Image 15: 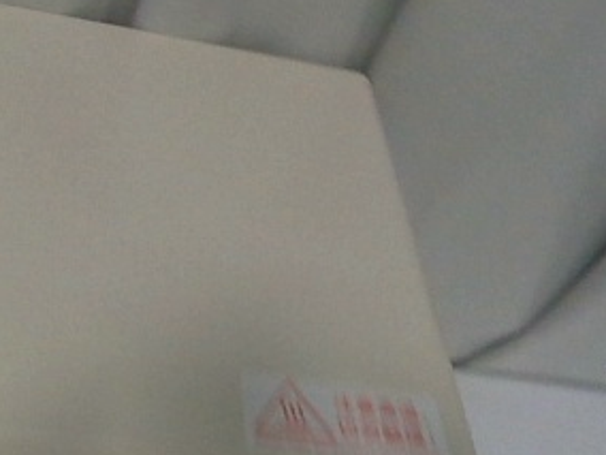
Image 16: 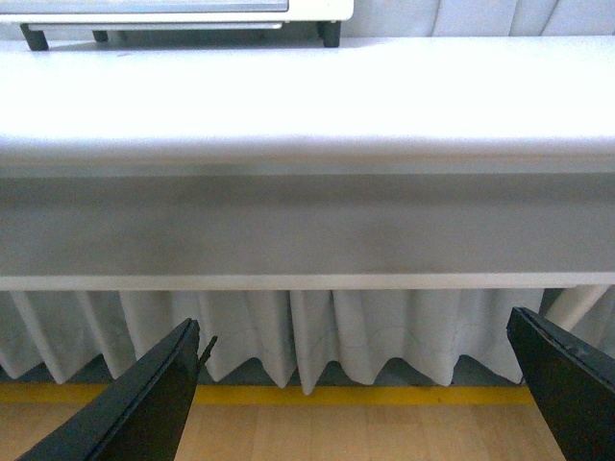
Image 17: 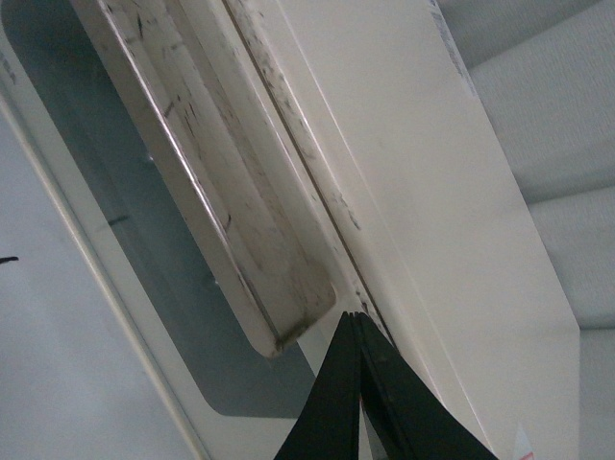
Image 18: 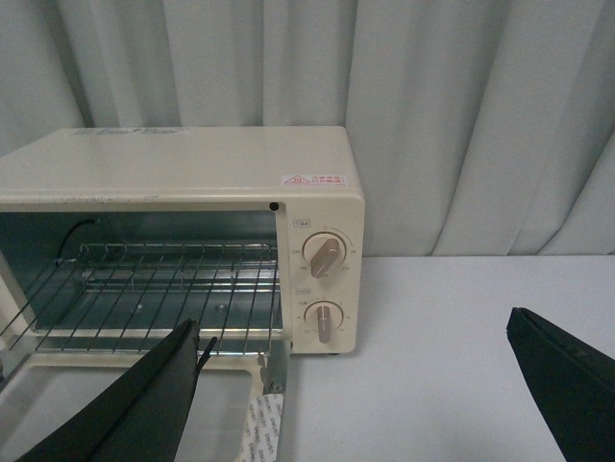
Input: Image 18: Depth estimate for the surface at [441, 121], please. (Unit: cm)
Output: 46.7
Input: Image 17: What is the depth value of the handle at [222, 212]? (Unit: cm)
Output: 9.2
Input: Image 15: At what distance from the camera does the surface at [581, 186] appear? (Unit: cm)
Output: 42.7
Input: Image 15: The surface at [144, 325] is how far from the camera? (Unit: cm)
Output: 22.7
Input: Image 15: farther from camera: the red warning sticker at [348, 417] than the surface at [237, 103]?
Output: nope
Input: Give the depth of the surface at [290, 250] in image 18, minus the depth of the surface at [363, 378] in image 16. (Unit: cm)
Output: -54.2
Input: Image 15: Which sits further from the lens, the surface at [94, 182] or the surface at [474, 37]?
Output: surface at [474, 37]
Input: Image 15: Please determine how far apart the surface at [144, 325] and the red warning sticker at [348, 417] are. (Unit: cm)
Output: 5.9
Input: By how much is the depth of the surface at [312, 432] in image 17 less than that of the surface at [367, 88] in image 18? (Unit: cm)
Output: 37.3
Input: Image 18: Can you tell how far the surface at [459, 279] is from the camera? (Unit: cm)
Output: 53.8
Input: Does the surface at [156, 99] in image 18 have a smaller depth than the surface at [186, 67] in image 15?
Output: nope
